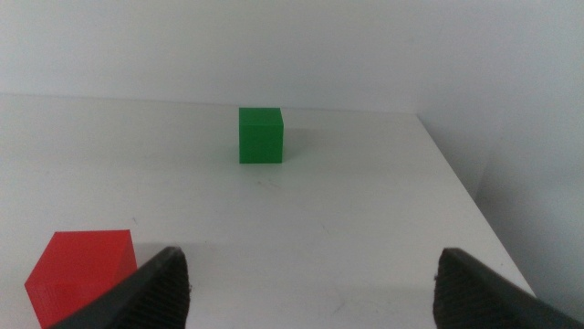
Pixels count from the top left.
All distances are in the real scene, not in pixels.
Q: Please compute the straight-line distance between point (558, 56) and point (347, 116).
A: approximately 28.8 cm
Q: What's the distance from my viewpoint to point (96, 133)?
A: approximately 53.2 cm
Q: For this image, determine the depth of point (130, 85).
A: approximately 63.1 cm
